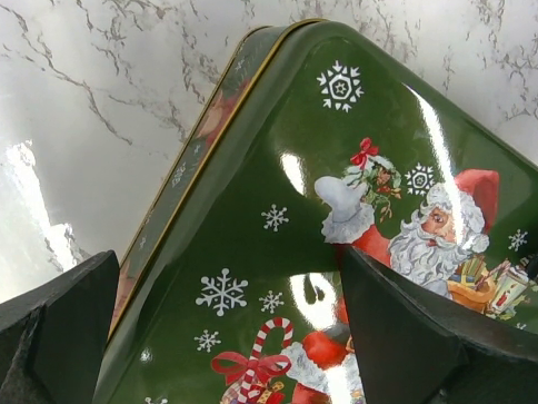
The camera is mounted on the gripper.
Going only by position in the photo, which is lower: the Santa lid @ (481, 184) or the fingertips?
the fingertips

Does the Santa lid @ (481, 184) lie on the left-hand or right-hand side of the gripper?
right

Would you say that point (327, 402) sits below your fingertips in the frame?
yes

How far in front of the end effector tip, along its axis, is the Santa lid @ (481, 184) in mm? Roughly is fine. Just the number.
23

